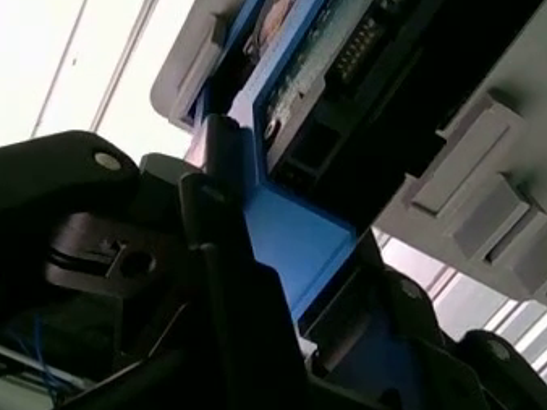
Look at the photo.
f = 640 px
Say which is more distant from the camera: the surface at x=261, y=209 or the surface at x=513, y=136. The surface at x=513, y=136
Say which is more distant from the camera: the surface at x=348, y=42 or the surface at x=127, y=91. The surface at x=127, y=91
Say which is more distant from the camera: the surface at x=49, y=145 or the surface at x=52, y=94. The surface at x=52, y=94
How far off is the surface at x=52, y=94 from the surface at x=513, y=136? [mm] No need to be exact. 191 mm
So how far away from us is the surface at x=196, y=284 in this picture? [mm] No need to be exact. 92 mm
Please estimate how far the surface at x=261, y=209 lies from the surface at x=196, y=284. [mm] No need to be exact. 32 mm
